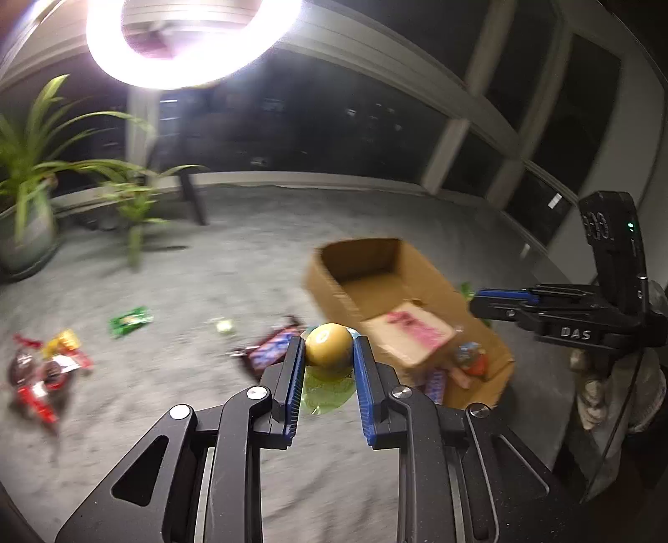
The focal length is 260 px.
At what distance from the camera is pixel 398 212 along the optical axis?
642mm

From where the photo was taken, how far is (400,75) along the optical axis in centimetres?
45.4

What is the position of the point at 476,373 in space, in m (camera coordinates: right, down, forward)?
(0.198, 0.128, 0.289)

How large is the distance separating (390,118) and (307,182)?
310 mm

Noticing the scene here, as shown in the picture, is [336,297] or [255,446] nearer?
[255,446]

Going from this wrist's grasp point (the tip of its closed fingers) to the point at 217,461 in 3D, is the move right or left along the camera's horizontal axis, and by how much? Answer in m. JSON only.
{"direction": "left", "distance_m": 0.025}

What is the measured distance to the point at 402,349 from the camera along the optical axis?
0.248 m

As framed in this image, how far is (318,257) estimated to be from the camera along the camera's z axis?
29.4 cm

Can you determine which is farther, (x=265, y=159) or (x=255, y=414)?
(x=265, y=159)

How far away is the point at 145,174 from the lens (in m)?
0.263

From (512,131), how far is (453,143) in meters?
0.489

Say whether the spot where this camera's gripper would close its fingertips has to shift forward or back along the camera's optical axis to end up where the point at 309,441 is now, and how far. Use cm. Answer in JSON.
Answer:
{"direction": "forward", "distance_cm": 6.5}

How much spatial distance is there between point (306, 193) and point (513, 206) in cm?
131.5

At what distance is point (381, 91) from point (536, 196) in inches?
45.74

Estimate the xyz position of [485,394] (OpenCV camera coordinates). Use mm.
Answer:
(186, 138, 243)

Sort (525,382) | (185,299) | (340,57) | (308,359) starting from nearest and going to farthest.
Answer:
(308,359)
(185,299)
(525,382)
(340,57)

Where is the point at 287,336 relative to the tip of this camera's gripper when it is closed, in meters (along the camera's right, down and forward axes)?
(-0.043, 0.024, 0.125)

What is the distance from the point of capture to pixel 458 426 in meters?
0.061

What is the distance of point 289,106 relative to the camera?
0.463 meters

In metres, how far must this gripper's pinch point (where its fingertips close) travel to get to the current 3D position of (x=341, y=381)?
0.023

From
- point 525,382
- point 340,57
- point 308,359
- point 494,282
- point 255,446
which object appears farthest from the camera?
point 494,282

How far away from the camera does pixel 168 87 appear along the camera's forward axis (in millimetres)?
208

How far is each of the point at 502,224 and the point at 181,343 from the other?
1351 millimetres

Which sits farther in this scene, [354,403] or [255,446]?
[354,403]

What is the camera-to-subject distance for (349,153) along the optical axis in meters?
0.634

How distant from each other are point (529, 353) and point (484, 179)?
1.080 meters

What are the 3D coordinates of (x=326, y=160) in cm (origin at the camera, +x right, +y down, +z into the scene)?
(-0.8, -30.4, 61.8)
